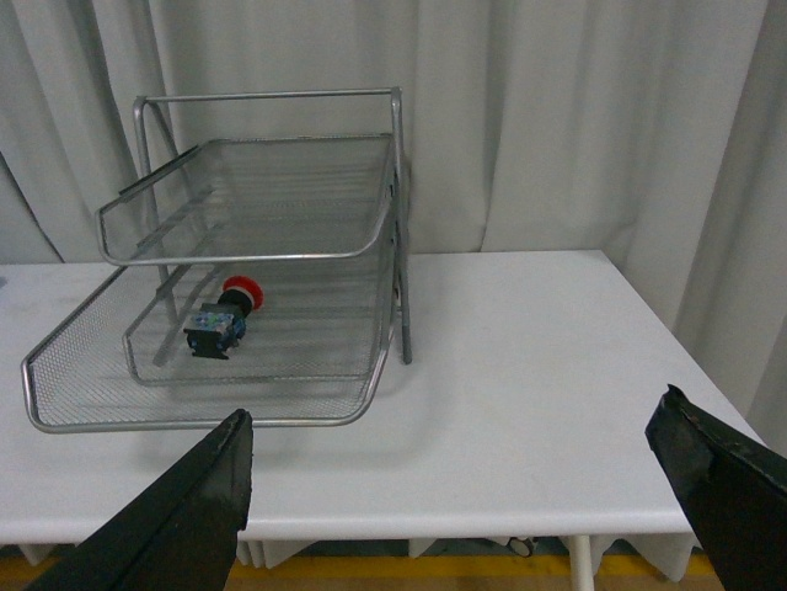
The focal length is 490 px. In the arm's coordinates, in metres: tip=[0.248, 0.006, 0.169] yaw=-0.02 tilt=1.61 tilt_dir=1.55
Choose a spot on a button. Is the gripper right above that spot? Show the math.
Button: at (224, 318)
Going straight down, the gripper lands: below the picture
Gap right in the picture: about -0.150 m
Gap up in the picture: about 0.269 m
Picture right, in the arm's axes = (cos(yaw), sin(yaw)) = (cos(-0.02), sin(-0.02)) = (1.000, -0.020)
Picture up, in the arm's axes = (-sin(yaw), cos(yaw)) = (0.020, 1.000)
Move = gap right * picture right + gap up * picture up = -0.150 * (1.000, -0.020) + 0.269 * (0.020, 1.000) = (-0.145, 0.272) m
Goal = tip + move = (0.248, 0.006) + (-0.145, 0.272) = (0.103, 0.278) m
Distance to move = sqrt((-0.145)^2 + 0.272^2) = 0.308 m
Lined up (within 0.02 m)? 0.308 >= 0.02, so no
